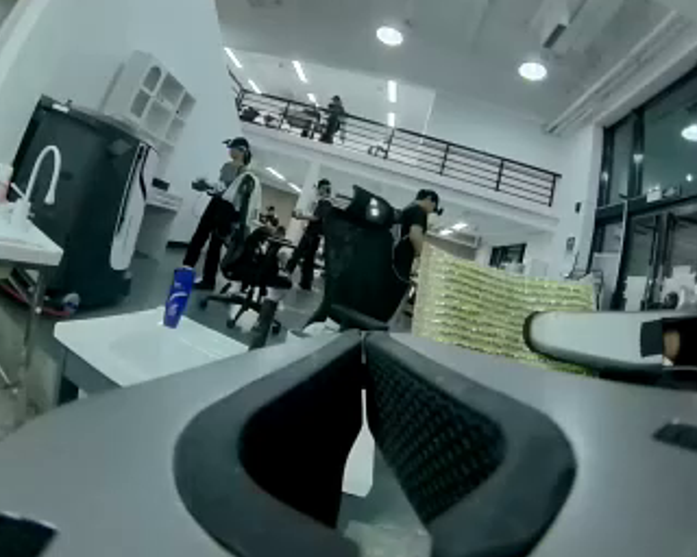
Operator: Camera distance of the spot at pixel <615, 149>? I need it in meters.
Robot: Roughly 4.38 m.
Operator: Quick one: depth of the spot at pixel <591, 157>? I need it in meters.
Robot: The camera is 4.65 m from the spot at pixel <591, 157>.
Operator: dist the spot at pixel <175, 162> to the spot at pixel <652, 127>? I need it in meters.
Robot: Estimated: 6.58 m.
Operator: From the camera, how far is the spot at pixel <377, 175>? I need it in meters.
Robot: Close to 5.86 m.
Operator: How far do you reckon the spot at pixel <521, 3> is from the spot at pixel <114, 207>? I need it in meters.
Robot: 5.08 m or so.
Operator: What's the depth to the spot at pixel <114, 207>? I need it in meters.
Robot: I'd estimate 1.54 m.
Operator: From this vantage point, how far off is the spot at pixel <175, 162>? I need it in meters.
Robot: Roughly 3.27 m from the viewpoint.
